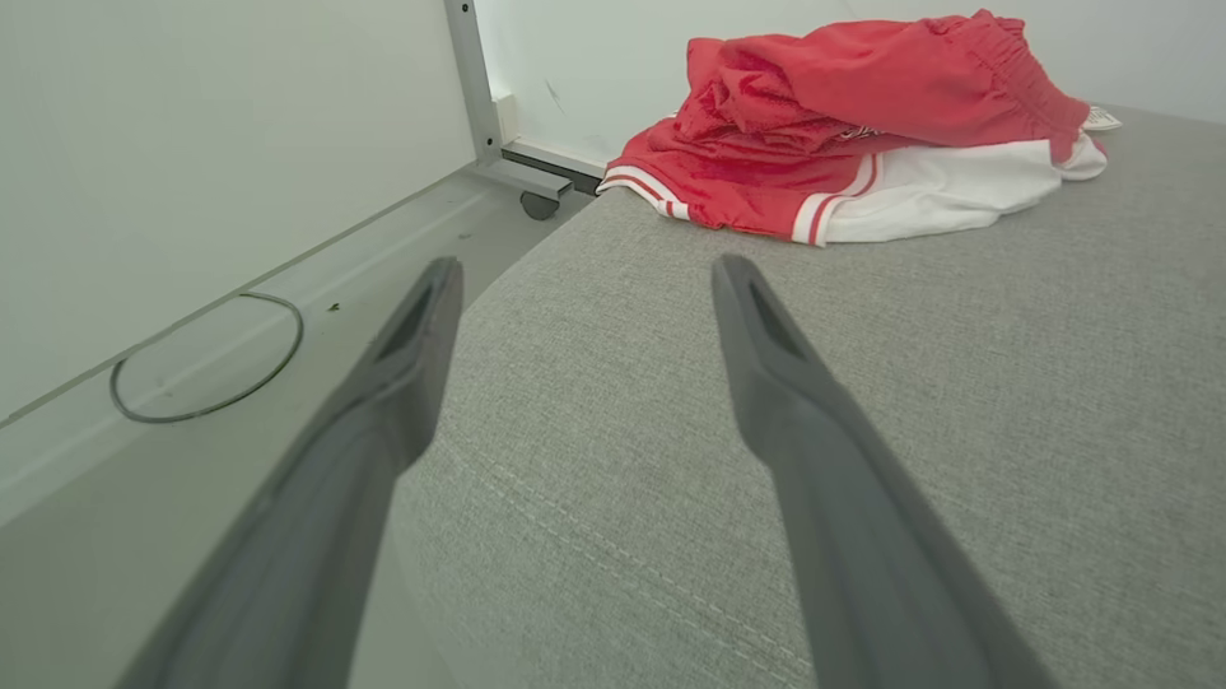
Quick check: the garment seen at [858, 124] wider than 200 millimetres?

nope

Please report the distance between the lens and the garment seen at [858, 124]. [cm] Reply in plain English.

The garment seen at [858, 124] lies at roughly 31.4 centimetres from the camera.

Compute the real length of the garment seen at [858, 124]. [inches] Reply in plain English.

The longest measurement of the garment seen at [858, 124] is around 11.2 inches.

